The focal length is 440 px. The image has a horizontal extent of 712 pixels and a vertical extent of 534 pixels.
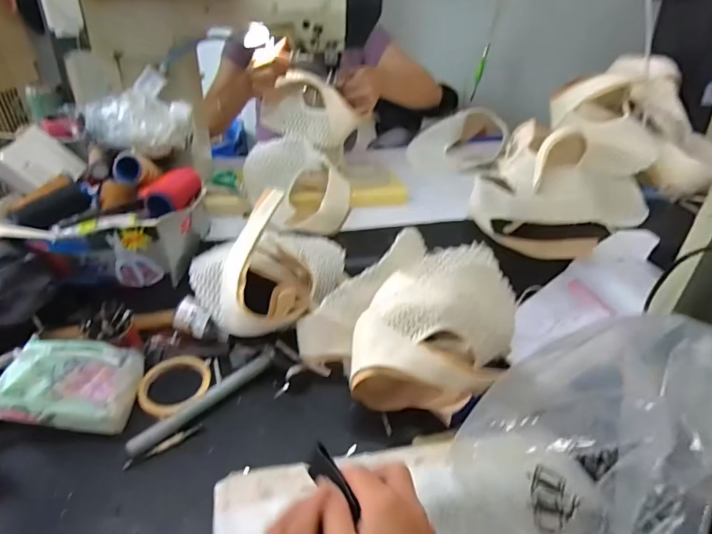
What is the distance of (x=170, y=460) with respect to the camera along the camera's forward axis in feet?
1.655

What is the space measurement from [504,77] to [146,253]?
218.7cm

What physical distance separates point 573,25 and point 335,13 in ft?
6.340

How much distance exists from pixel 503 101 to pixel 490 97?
68 millimetres

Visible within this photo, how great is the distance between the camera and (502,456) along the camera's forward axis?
1.550 ft

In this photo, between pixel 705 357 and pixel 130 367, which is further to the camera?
pixel 130 367

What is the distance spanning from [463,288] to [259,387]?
0.292 m

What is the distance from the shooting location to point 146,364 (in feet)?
1.958

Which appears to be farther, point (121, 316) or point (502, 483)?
point (121, 316)

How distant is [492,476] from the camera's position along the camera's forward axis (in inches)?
17.79

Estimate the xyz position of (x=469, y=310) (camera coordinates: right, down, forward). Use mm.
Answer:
(132, 51, 539)

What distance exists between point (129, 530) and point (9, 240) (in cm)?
41.6

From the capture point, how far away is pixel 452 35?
2.140 metres

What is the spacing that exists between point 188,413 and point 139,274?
218 millimetres

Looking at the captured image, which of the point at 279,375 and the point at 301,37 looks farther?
the point at 301,37

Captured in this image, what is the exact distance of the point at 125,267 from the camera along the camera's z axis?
0.607 metres

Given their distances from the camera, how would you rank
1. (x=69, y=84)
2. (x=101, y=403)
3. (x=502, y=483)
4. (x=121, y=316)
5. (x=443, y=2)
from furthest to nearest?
(x=443, y=2) > (x=69, y=84) > (x=121, y=316) > (x=101, y=403) > (x=502, y=483)

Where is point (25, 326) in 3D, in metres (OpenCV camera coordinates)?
(-0.468, 0.085, 0.582)

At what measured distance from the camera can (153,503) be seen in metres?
0.464

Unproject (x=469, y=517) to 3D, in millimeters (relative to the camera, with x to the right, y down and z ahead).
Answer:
(103, 231, 420)

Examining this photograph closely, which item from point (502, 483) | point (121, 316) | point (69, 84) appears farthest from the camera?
point (69, 84)

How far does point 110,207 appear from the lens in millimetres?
632

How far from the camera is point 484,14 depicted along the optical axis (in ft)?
6.973
